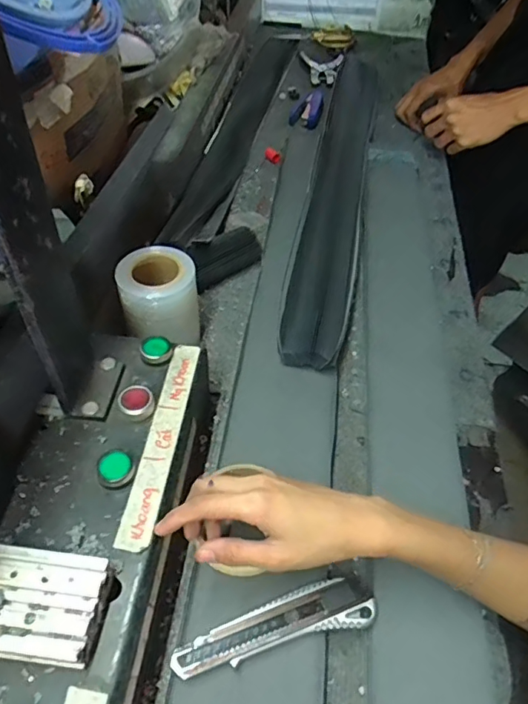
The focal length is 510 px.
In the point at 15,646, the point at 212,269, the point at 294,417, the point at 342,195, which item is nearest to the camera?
the point at 15,646

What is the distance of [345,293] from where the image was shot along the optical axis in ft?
2.035

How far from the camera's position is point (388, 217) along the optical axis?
748mm

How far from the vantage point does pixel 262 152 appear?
919 mm

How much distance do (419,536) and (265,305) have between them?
13.03 inches

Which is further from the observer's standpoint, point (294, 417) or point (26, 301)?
point (294, 417)

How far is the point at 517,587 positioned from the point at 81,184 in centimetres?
53.7

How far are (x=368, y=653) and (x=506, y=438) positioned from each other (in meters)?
1.535

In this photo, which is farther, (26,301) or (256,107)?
(256,107)

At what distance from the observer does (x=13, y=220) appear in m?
0.295

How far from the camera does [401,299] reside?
0.646 meters

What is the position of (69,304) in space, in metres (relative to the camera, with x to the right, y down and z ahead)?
(-0.157, -0.039, 0.412)

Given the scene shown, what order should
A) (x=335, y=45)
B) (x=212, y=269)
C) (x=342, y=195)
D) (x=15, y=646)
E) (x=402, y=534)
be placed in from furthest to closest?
1. (x=335, y=45)
2. (x=342, y=195)
3. (x=212, y=269)
4. (x=402, y=534)
5. (x=15, y=646)

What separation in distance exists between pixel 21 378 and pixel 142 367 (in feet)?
0.363

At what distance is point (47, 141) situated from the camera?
0.570 metres

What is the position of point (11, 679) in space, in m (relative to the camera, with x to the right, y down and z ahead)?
(-0.148, 0.192, 0.299)

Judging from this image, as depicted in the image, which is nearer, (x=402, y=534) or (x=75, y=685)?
(x=75, y=685)

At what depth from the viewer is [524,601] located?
35.8cm

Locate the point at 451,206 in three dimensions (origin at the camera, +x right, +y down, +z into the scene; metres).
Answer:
(0.307, -0.239, 0.838)

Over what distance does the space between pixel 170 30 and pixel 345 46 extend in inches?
25.71

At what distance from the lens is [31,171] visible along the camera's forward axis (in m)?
0.308

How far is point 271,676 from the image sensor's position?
360 millimetres

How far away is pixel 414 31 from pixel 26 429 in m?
1.589
